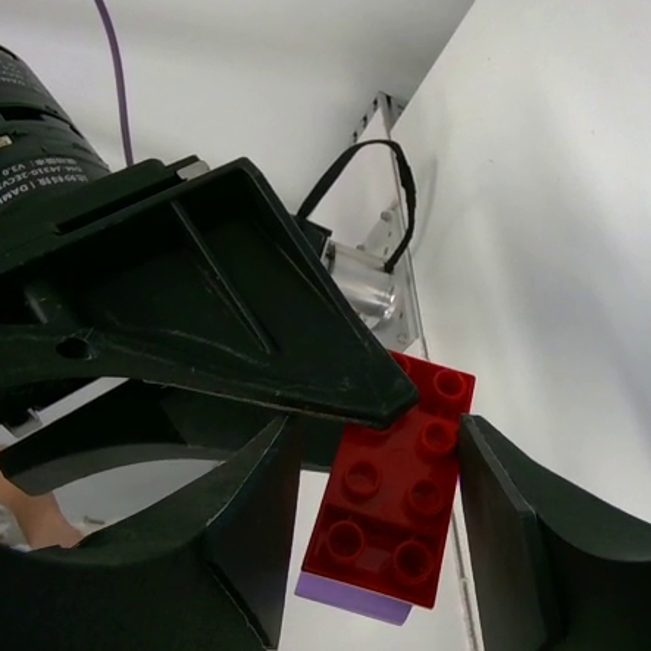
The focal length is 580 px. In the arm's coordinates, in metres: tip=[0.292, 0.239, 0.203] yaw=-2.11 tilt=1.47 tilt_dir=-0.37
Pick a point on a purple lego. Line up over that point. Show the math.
Purple lego: pixel (338, 594)
Where the gripper would land: (378, 427)
Gap right in the picture ~ -0.017 m
Gap up in the picture ~ -0.038 m
Picture right, in the arm's axes = (cos(yaw), sin(yaw)) = (cos(-2.11), sin(-2.11)) = (-0.513, -0.858)
Picture up, in the arm's axes = (-sin(yaw), cos(yaw)) = (0.858, -0.513)
Move = gap right * picture right + gap up * picture up = -0.017 * (-0.513, -0.858) + (-0.038) * (0.858, -0.513) = (-0.024, 0.034) m
Target = tip + move = (0.292, 0.239) + (-0.024, 0.034) = (0.268, 0.273) m
Length of the move = sqrt((-0.024)**2 + 0.034**2) = 0.042 m
Lined up to begin with (within 0.02 m)? 0.042 >= 0.02, so no
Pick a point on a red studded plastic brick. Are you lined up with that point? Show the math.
Red studded plastic brick: pixel (381, 531)
Where the gripper would land: (378, 427)
Gap right in the picture ~ -0.003 m
Gap up in the picture ~ -0.025 m
Picture right, in the arm's axes = (cos(yaw), sin(yaw)) = (cos(-2.11), sin(-2.11)) = (-0.513, -0.858)
Picture up, in the arm's axes = (-sin(yaw), cos(yaw)) = (0.858, -0.513)
Move = gap right * picture right + gap up * picture up = -0.003 * (-0.513, -0.858) + (-0.025) * (0.858, -0.513) = (-0.020, 0.015) m
Target = tip + move = (0.292, 0.239) + (-0.020, 0.015) = (0.272, 0.254) m
Length of the move = sqrt((-0.020)**2 + 0.015**2) = 0.025 m
Lined up (within 0.02 m)? 0.025 >= 0.02, so no
